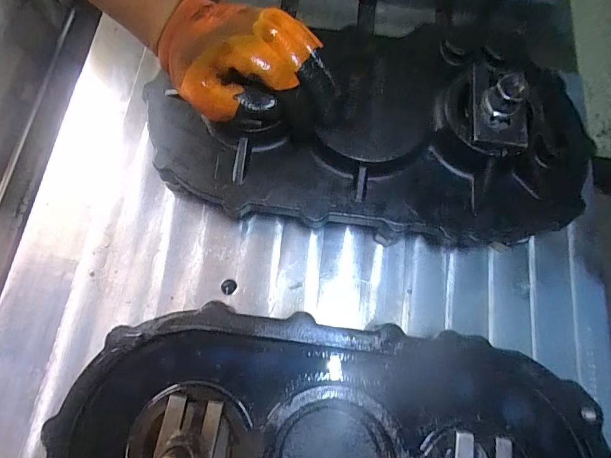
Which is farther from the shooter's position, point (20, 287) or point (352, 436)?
point (20, 287)

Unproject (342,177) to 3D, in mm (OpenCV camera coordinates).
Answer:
(32, -45, 341)

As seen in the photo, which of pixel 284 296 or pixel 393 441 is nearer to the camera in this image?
pixel 393 441

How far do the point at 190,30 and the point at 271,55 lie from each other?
7.6 cm

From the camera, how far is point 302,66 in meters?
0.304

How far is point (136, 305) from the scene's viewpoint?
356 mm

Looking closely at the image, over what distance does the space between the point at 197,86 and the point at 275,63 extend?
65 mm

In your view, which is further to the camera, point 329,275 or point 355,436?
point 329,275

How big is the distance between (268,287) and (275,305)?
1.8 cm

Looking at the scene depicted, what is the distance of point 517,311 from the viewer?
0.376m

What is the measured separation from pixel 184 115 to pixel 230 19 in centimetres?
8.3

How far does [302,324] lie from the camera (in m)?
0.315

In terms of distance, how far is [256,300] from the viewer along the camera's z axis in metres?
0.362

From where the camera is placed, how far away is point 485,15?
0.471 m

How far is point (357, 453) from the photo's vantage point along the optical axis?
30.4 centimetres

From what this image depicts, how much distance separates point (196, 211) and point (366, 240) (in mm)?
167

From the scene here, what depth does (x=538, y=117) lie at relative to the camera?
0.337 m

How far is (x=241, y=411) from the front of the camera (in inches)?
11.77

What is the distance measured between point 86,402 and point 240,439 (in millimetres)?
117

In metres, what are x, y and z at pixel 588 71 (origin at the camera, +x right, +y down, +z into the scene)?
(0.683, -0.379, 0.952)

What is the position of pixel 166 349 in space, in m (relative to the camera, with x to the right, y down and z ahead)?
(-0.108, 0.093, 0.305)
